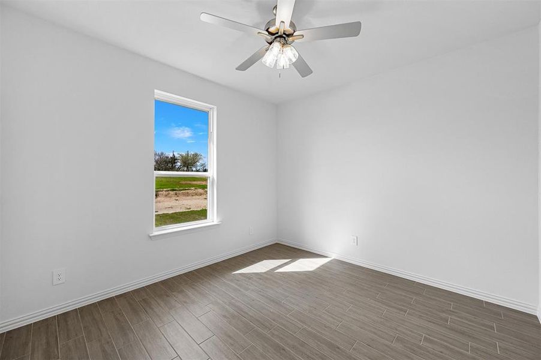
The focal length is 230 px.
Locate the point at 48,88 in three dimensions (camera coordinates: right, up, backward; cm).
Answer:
(-193, 80, -201)

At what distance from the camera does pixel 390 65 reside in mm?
2756

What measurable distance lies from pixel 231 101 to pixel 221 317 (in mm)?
2830

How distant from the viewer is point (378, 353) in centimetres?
162

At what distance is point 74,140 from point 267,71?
7.15 feet

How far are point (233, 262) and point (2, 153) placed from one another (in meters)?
2.55

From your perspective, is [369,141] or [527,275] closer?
[527,275]

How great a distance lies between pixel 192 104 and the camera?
3.15 m

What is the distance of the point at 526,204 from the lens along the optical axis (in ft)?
6.92

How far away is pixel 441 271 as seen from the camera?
99.9 inches

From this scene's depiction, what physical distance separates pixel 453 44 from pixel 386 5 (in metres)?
1.08

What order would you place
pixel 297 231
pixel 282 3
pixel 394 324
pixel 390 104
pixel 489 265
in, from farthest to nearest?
pixel 297 231 > pixel 390 104 > pixel 489 265 > pixel 394 324 > pixel 282 3

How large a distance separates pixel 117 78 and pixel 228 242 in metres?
2.45

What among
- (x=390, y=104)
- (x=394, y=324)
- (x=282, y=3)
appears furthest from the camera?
(x=390, y=104)

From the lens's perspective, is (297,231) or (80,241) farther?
(297,231)

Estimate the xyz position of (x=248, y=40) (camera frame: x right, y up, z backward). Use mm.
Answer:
(-215, 1369, -2268)

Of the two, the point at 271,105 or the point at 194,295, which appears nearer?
the point at 194,295

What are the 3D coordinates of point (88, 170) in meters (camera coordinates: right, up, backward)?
(-1.74, 0.09, -2.21)

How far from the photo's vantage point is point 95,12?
191 cm

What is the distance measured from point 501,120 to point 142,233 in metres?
3.85

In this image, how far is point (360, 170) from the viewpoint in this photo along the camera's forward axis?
3201mm

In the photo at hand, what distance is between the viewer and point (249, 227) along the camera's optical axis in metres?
3.78

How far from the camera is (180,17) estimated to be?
1.97 metres
